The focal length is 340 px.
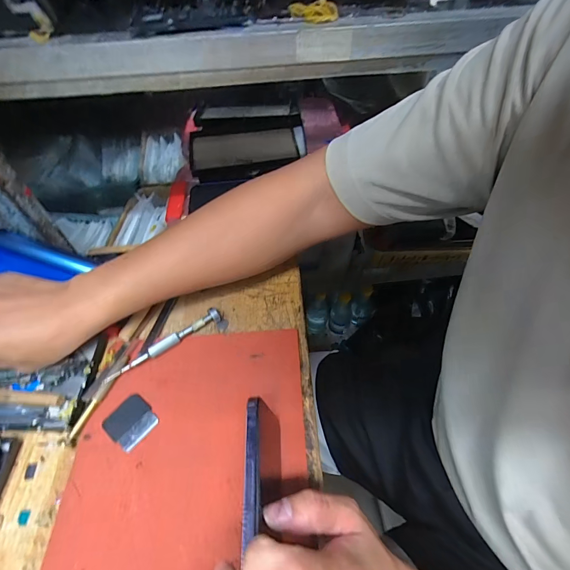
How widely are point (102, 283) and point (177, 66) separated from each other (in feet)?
0.667

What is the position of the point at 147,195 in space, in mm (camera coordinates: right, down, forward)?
(-261, -169, 653)

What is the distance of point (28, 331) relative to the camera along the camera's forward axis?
0.977 ft

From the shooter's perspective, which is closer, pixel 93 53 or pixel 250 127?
pixel 93 53

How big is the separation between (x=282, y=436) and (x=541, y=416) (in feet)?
0.680

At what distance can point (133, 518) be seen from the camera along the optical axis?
0.894ft

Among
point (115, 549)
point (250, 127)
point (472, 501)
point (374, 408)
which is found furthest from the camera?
point (250, 127)

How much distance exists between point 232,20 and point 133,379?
0.335 metres

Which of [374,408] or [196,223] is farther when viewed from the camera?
[374,408]

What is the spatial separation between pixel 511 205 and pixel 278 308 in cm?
24.3

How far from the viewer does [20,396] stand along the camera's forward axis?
0.329 meters

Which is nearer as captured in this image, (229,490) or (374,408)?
(229,490)

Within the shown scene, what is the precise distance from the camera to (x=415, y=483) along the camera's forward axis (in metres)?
0.408

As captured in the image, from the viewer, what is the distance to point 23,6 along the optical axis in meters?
0.277

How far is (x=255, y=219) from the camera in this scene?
0.323 m

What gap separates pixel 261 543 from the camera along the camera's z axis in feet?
0.570

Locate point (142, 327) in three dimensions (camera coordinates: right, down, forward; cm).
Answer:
(-15.8, 4.7, 38.0)

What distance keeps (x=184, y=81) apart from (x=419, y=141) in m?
0.217

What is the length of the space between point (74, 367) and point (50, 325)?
0.223 feet

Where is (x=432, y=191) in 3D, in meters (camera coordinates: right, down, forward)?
(0.116, -0.073, 0.266)

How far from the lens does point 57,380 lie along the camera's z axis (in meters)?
0.340

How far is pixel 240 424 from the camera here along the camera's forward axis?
312 mm

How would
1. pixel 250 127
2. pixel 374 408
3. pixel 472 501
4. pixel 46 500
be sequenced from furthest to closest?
pixel 250 127 > pixel 374 408 > pixel 472 501 > pixel 46 500
